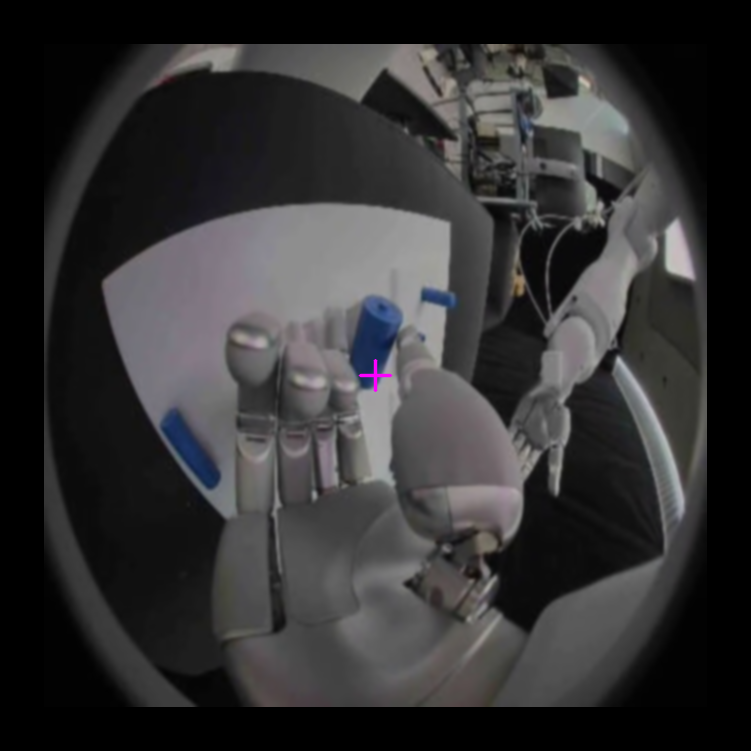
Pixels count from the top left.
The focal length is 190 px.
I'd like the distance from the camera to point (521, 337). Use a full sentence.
The photo places point (521, 337) at a depth of 226.5cm.
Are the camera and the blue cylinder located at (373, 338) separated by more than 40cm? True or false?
False.
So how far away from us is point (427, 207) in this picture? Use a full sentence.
In this image, the depth of point (427, 207) is roughly 20.0cm.
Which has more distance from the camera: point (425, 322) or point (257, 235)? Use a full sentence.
In this photo, of point (257, 235) and point (425, 322), the more distant one is point (425, 322).
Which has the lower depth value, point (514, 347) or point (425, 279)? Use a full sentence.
Of point (514, 347) and point (425, 279), the shallower in depth is point (425, 279).
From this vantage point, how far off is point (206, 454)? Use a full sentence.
From where the picture was taken, point (206, 454) is about 10.2cm away.
